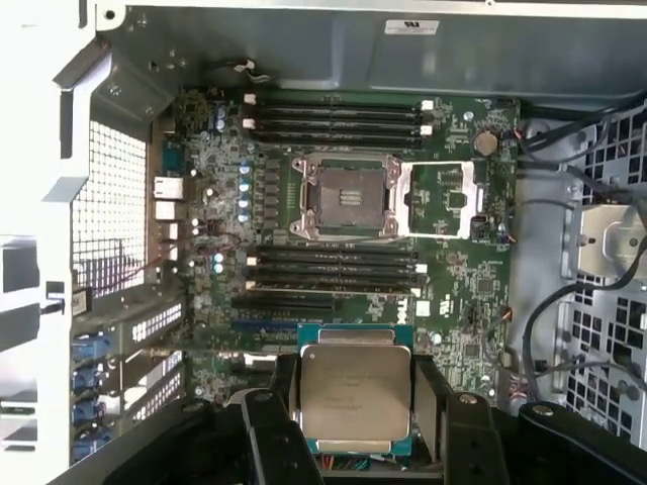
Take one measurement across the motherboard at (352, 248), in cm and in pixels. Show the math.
Real size: about 28.6 cm
Endpoints: (186, 244), (510, 252)
Apparent size = sqrt((510 - 186)^2 + (252 - 244)^2) = 324 px
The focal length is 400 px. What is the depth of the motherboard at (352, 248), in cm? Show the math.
Depth = focal length * real size / apparent size = 400 * 28.6 / 324 = 35.3 cm
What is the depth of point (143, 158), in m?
0.31
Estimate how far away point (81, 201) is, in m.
0.24
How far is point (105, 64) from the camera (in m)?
0.21
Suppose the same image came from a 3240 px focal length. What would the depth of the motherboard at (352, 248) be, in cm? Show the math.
Depth = focal length * real size / apparent size = 3240 * 28.6 / 324 = 286.0 cm
